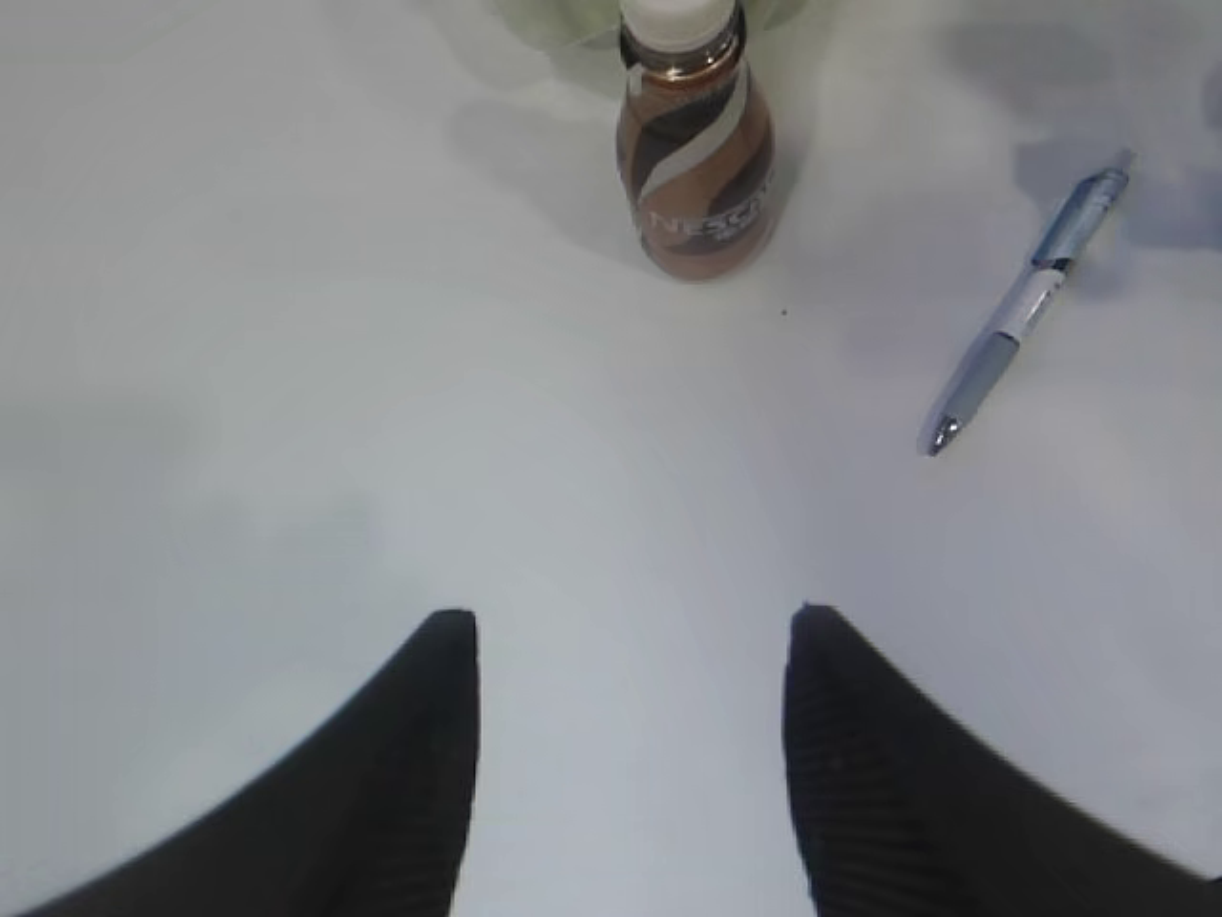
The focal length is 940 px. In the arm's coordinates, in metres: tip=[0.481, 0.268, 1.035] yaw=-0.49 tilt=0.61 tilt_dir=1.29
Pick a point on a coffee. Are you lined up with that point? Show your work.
Coffee: at (697, 161)
Spot straight below the gripper: (712, 658)
Offset right in the picture: about 0.002 m
Offset up in the picture: about 0.161 m
Picture right, in the arm's axes = (cos(yaw), sin(yaw)) = (cos(-0.49), sin(-0.49)) = (0.882, -0.471)
Picture up, in the arm's axes = (-sin(yaw), cos(yaw)) = (0.471, 0.882)
Move = offset right * picture right + offset up * picture up = 0.002 * (0.882, -0.471) + 0.161 * (0.471, 0.882) = (0.078, 0.141) m
New position = tip + move = (0.481, 0.268) + (0.078, 0.141) = (0.559, 0.409) m
Length of the move = sqrt(0.078^2 + 0.141^2) = 0.161 m
Lined up (within 0.02 m)? 0.161 >= 0.02, so no
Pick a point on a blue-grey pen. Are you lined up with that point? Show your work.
Blue-grey pen: at (1022, 308)
Spot straight below the gripper: (712, 658)
Offset right in the picture: about 0.124 m
Offset up in the picture: about 0.137 m
Picture right, in the arm's axes = (cos(yaw), sin(yaw)) = (cos(-0.49), sin(-0.49)) = (0.882, -0.471)
Picture up, in the arm's axes = (-sin(yaw), cos(yaw)) = (0.471, 0.882)
Move = offset right * picture right + offset up * picture up = 0.124 * (0.882, -0.471) + 0.137 * (0.471, 0.882) = (0.174, 0.062) m
New position = tip + move = (0.481, 0.268) + (0.174, 0.062) = (0.655, 0.330) m
Length of the move = sqrt(0.174^2 + 0.062^2) = 0.185 m
Lined up (within 0.02 m)? 0.185 >= 0.02, so no
